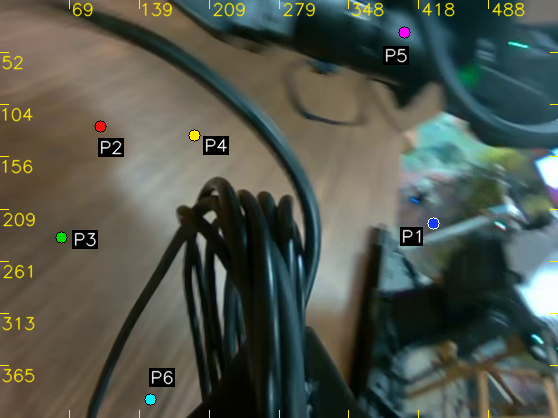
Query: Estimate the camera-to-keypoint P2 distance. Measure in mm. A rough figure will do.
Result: 262 mm
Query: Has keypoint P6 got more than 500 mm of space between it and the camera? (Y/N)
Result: N
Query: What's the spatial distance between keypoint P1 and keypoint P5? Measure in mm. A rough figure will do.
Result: 2385 mm
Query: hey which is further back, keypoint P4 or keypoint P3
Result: keypoint P4
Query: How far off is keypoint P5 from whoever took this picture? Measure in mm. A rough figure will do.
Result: 212 mm
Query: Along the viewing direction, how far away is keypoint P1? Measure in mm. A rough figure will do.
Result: 2403 mm
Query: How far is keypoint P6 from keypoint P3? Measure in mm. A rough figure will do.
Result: 107 mm
